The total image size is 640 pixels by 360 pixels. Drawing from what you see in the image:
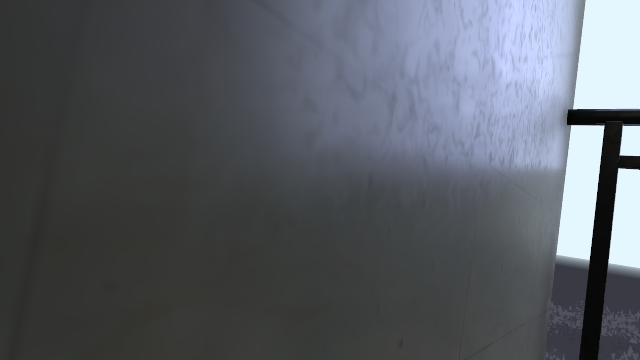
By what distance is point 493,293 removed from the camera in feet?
2.578

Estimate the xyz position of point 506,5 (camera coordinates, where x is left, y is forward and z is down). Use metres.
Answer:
(-0.292, 0.695, -0.273)

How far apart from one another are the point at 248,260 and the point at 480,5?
497mm

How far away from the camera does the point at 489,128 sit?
0.675 metres

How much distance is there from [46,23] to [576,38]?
1583mm

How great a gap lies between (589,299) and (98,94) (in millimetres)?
1442

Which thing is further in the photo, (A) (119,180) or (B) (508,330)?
(B) (508,330)

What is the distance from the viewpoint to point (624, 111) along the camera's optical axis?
129.7 cm

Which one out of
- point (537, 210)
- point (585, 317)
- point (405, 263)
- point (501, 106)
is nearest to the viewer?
point (405, 263)

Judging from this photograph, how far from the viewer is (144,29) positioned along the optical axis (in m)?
0.200

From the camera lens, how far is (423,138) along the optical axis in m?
0.471

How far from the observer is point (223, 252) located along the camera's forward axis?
251mm

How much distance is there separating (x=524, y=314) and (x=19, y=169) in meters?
1.123

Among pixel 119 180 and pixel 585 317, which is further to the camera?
pixel 585 317

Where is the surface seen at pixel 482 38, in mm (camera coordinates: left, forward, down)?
(-223, 609, -194)

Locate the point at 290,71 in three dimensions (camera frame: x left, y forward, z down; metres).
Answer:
(0.019, 0.285, -0.070)

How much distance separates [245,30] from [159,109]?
0.073 metres

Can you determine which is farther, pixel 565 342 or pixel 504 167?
pixel 565 342

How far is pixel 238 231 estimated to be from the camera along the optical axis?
0.259m

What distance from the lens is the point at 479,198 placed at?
66.3cm

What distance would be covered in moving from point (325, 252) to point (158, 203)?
0.153m

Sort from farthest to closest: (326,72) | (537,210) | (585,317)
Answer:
(585,317), (537,210), (326,72)

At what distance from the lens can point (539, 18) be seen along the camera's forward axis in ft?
2.985
